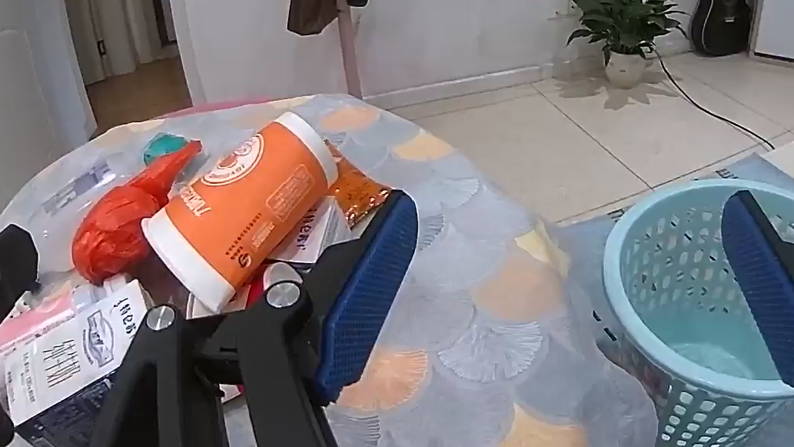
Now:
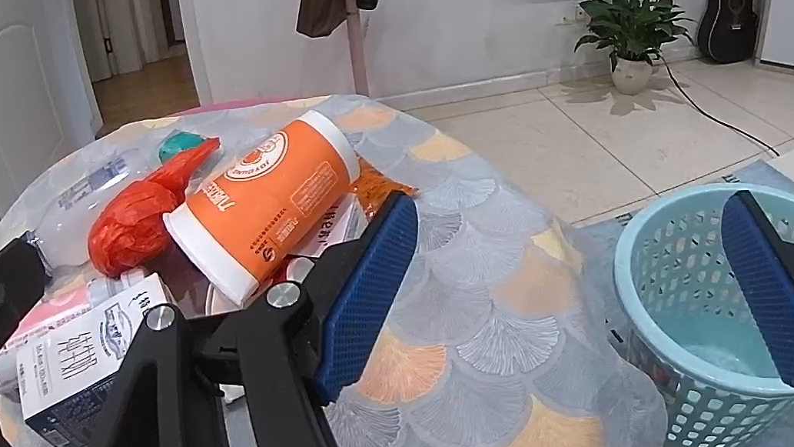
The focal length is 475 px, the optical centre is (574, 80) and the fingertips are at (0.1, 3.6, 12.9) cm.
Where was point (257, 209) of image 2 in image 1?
[232, 214]
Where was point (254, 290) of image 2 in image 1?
[231, 296]
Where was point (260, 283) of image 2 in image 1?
[237, 289]
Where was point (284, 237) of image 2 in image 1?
[260, 242]
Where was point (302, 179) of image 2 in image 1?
[278, 183]
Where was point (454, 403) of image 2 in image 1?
[435, 410]
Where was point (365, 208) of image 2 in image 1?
[346, 210]
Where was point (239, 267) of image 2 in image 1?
[215, 273]
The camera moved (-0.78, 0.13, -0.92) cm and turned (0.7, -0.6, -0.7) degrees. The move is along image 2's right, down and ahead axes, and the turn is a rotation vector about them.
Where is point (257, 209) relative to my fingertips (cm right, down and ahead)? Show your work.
Match in image 1: (232, 214)
Lens distortion: too large to triangulate
Estimated depth ~ 18.4 cm
Right of the camera ~ -15.2 cm
Down from the camera ~ 6.2 cm
Offset = (right, down, depth) - fingertips = (-15.2, 6.2, 18.4) - (0.1, 3.6, 12.9) = (-15.3, 2.6, 5.5) cm
Is that point where the fingertips would close? no
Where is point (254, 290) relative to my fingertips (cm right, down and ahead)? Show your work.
Match in image 1: (231, 296)
Lens distortion: too large to triangulate
Estimated depth ~ 16.5 cm
Right of the camera ~ -14.7 cm
Down from the camera ~ 9.6 cm
Offset = (right, down, depth) - fingertips = (-14.7, 9.6, 16.5) - (0.1, 3.6, 12.9) = (-14.8, 6.0, 3.6) cm
Is that point where the fingertips would close? no
